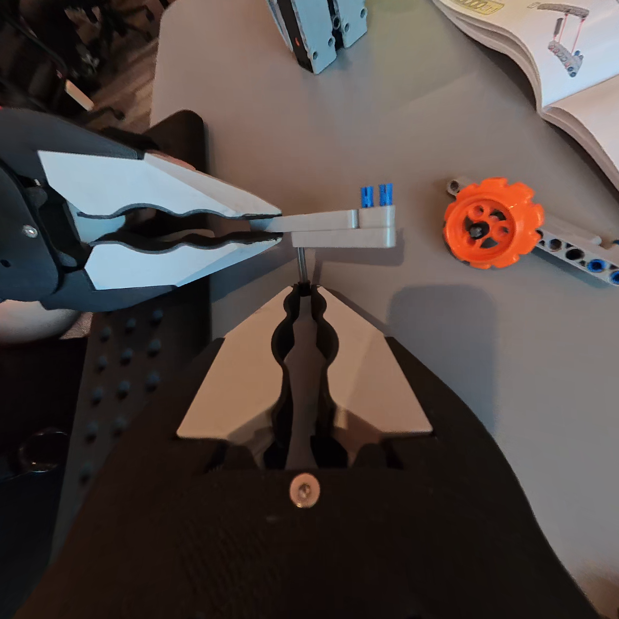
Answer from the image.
Query: Which is closer: the spot at x=458, y=449, the spot at x=607, y=192?
Result: The spot at x=458, y=449 is nearer the lens.
Query: Checking: how far is the spot at x=68, y=3 from my camera right now? Round it.
Result: 205 cm from the camera.
Query: From the spot at x=438, y=58, how far is the spot at x=68, y=3? Round it.
Result: approx 352 cm
Query: How far into the scene is the spot at x=269, y=176, counting from the camera? Round it.
Result: 21 cm from the camera.
Query: Distance between the spot at x=387, y=412 and the spot at x=607, y=192 please
Round it.
Result: I get 15 cm.
Query: I want to know how far the spot at x=387, y=412 is from the camera. Round it.
Result: I'd say 7 cm.
Query: Which is farther from the spot the photo was taken from, the spot at x=438, y=58 or the spot at x=56, y=284?
Result: The spot at x=438, y=58 is the farther one.
Query: Kindly provide the distance between the spot at x=56, y=284 and the spot at x=269, y=176. Round it.
Result: They're about 15 cm apart.
